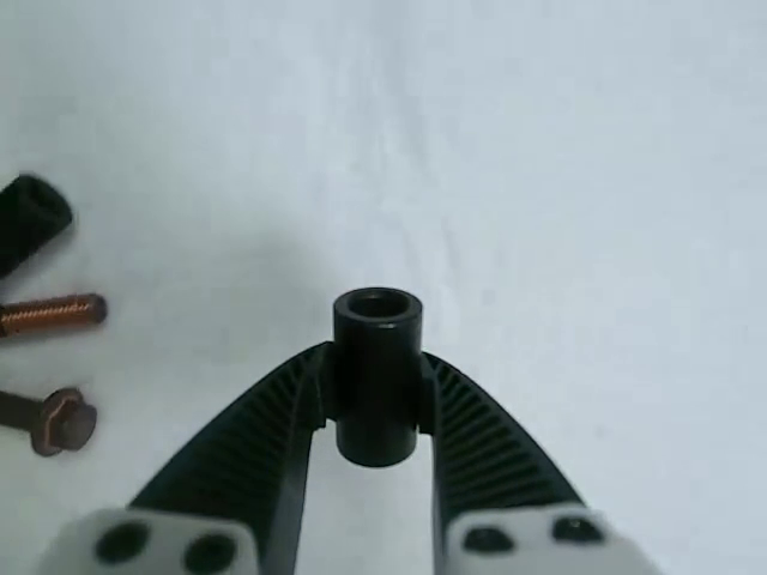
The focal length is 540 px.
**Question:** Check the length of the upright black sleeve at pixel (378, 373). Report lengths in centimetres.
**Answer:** 4.4 centimetres

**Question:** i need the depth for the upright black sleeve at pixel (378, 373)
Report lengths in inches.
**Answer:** 4.7 inches

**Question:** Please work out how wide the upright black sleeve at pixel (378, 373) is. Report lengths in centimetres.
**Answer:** 2.4 centimetres

